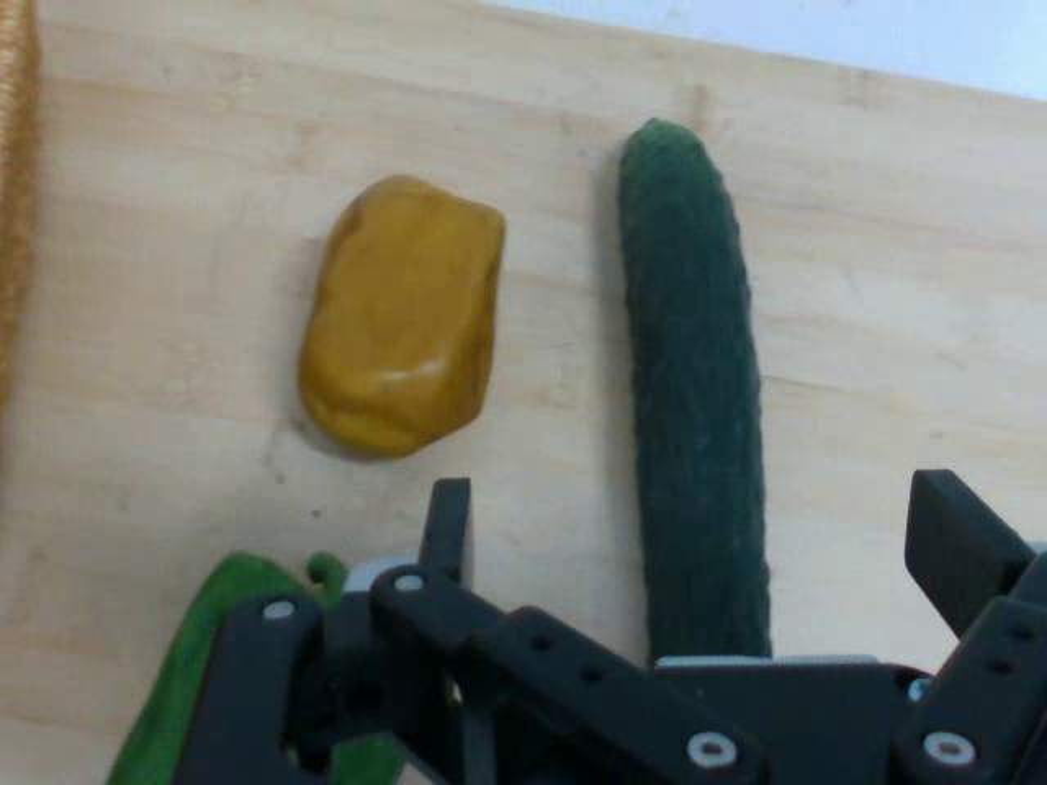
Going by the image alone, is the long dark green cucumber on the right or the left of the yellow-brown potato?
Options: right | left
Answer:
right
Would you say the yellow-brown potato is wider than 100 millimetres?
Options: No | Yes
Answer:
No
